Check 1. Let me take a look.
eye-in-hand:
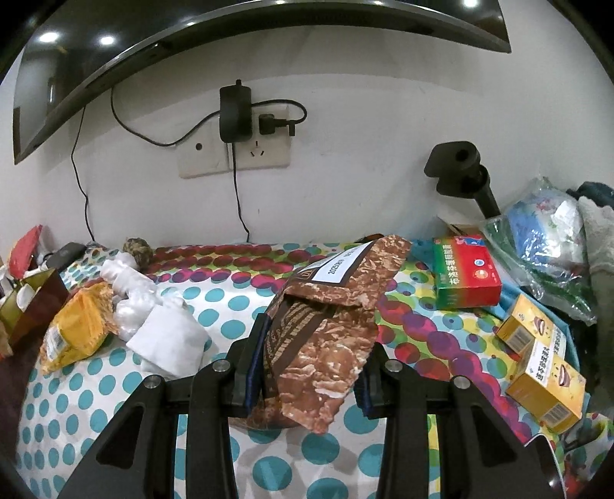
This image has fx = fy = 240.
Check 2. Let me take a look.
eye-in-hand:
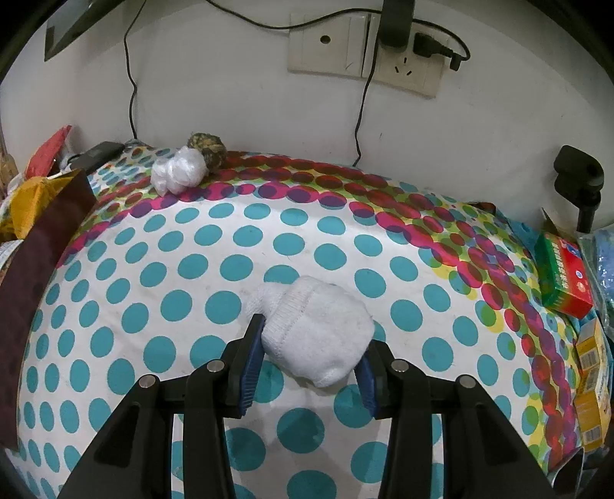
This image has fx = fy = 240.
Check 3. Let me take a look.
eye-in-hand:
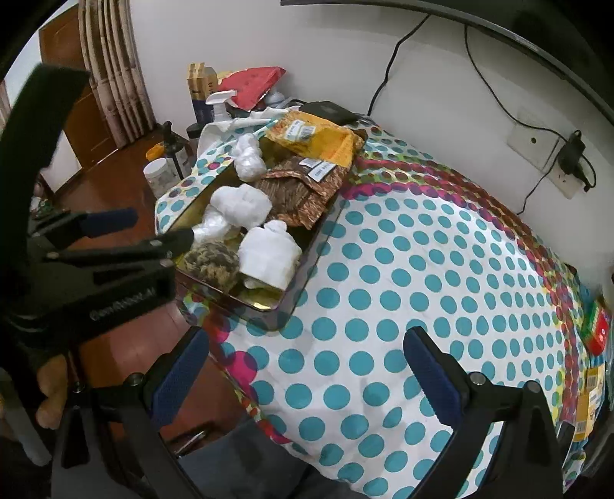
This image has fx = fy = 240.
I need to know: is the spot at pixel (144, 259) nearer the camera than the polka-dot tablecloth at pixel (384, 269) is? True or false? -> True
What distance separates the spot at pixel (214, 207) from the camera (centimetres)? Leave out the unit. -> 26.1
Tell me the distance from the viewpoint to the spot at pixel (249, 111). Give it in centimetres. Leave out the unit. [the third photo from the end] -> 24.4
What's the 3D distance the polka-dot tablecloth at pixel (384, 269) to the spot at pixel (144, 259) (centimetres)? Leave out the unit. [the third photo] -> 24.1
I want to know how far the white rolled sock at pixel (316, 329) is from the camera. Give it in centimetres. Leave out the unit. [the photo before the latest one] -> 9.5
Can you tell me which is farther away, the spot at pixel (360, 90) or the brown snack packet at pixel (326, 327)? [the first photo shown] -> spot at pixel (360, 90)
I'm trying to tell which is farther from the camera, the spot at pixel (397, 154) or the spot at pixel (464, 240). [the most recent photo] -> spot at pixel (397, 154)
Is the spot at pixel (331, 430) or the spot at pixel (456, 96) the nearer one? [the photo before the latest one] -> spot at pixel (331, 430)
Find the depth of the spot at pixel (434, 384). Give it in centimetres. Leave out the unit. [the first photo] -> 6.6
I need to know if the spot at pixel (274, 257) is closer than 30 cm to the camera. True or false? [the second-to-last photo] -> True
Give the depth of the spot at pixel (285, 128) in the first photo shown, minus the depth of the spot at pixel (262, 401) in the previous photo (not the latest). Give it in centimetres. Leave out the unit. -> 16.3
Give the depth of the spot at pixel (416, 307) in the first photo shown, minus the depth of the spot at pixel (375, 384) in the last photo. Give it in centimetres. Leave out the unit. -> 3.1
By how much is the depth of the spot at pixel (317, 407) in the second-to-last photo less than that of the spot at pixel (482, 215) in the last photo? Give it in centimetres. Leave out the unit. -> 22.0
